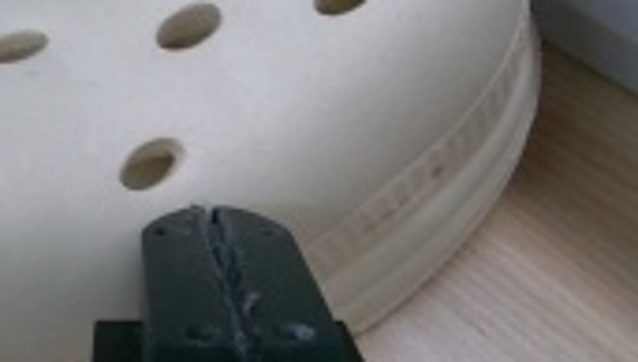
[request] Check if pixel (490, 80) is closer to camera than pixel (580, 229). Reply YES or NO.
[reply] YES
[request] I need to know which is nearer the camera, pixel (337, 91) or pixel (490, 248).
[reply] pixel (337, 91)
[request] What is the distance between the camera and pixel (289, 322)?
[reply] 8.1 cm
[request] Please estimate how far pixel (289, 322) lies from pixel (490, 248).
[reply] 9.0 cm
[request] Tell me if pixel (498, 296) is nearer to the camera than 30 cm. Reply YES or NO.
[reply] YES
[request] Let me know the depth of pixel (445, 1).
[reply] 11.6 cm
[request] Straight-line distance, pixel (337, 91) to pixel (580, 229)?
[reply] 7.9 cm
